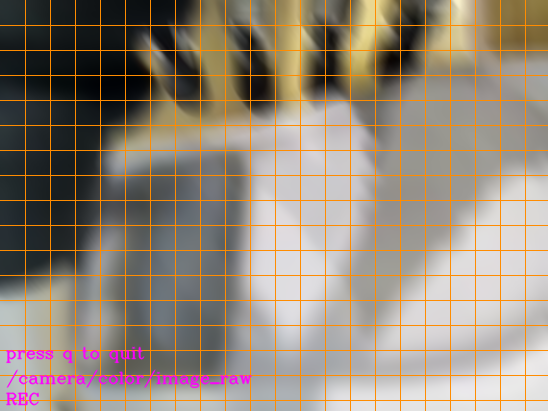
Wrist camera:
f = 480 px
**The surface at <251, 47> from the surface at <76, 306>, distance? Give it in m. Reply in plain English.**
Roughly 0.095 m in a straight line.

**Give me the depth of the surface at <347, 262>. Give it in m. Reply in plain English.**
I'd estimate 0.134 m.

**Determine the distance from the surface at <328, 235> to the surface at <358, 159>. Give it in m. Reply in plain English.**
It's about 0.024 m.

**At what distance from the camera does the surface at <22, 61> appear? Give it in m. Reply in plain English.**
Its depth is about 0.047 m.

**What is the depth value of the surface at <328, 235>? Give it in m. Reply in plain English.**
I'd say 0.139 m.

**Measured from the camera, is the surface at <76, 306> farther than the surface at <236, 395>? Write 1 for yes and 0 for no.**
0

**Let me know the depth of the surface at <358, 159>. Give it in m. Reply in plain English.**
It's roughly 0.135 m from the lens.

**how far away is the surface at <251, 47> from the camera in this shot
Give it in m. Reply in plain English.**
The surface at <251, 47> sits about 0.139 m away.

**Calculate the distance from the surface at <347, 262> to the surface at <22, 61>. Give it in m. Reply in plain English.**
Best guess: 0.103 m.

